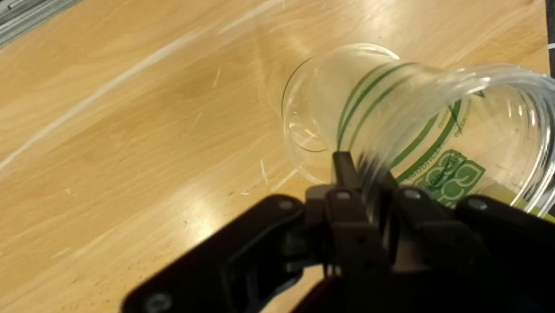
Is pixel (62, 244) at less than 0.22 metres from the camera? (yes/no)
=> no
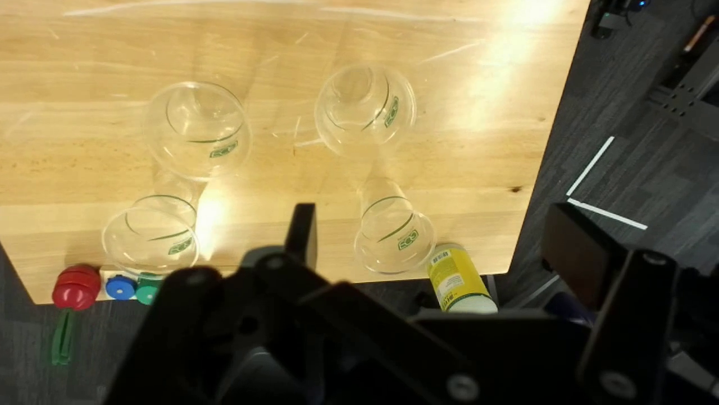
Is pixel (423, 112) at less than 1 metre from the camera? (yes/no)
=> yes
